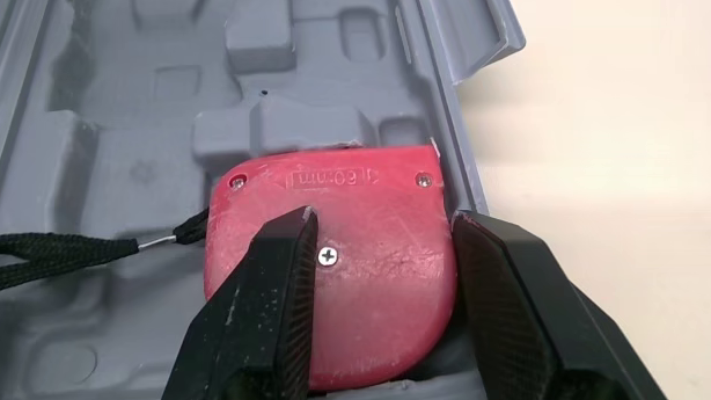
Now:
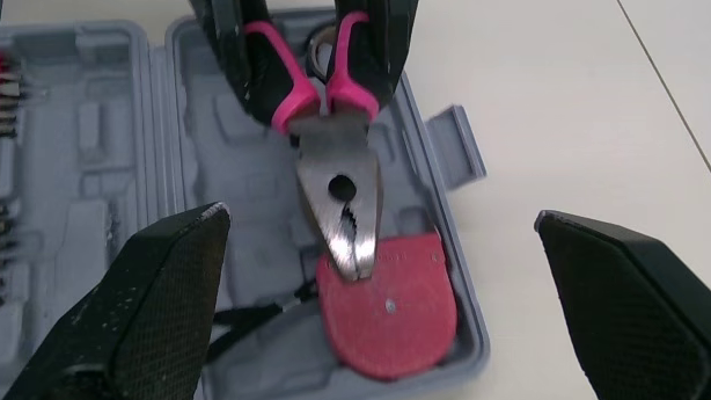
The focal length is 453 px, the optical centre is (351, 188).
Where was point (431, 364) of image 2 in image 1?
[395, 372]
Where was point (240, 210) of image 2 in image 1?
[133, 108]
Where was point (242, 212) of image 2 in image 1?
[135, 112]
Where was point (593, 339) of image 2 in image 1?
on the gripper
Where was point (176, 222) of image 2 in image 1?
on the gripper
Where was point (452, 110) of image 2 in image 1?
out of view
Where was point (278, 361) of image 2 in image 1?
[128, 340]
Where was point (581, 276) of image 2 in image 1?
on the gripper
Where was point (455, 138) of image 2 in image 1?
[475, 1]
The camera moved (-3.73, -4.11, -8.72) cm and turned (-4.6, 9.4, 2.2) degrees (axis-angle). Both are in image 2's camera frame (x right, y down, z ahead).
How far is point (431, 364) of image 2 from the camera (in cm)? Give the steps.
Same point in image 1: (395, 372)
Lens distortion: small
Corrected for the turn = (395, 372) rotated by (4.6, -9.4, -2.2) degrees = (326, 330)
Shift in x = 326 − 431 = -105 px
Pixels from centre = 326 − 351 = -25 px
Depth = (focal length × move right − pixels from centre × move ahead) ÷ shift = (453 × (-3.73) − (-25) × (-8.72)) ÷ (-105) = (-1689.69 − 218) ÷ (-105) = -1907.69 ÷ (-105) = 18.2 cm
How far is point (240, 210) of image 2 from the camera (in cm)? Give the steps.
Same point in image 1: (133, 108)
Lens distortion: small
Corrected for the turn = (133, 108) rotated by (4.6, -9.4, -2.2) degrees = (23, 71)
Shift in x = 23 − 240 = -217 px
Pixels from centre = 23 − 351 = -328 px
Depth = (focal length × move right − pixels from centre × move ahead) ÷ shift = (453 × (-3.73) − (-328) × (-8.72)) ÷ (-217) = (-1689.69 − 2860.16) ÷ (-217) = -4549.85 ÷ (-217) = 21.0 cm
